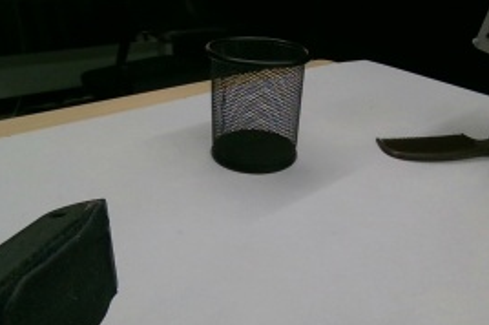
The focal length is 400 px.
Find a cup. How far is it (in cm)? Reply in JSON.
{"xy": [258, 62], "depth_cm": 29.8}
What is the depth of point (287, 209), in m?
0.318
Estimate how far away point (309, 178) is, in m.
0.361
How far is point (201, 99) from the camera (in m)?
0.504
